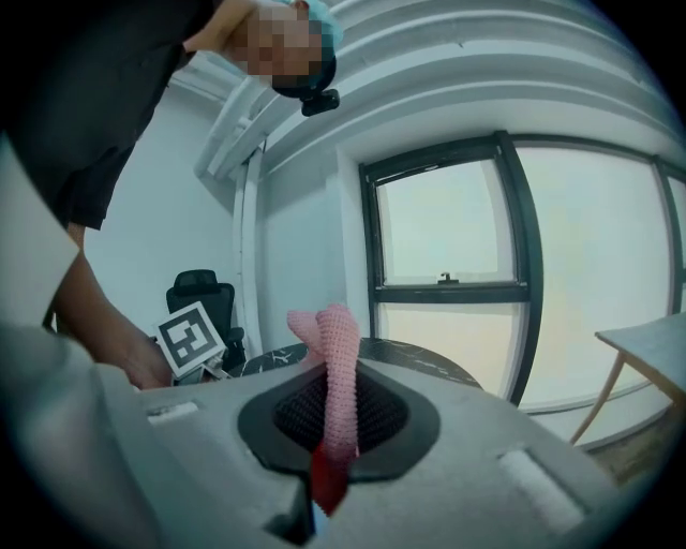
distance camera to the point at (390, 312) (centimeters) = 102.7
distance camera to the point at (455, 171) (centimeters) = 75.0
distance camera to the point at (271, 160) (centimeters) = 110.9
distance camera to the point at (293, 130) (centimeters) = 84.7
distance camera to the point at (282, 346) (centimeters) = 112.3
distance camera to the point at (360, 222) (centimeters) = 96.5
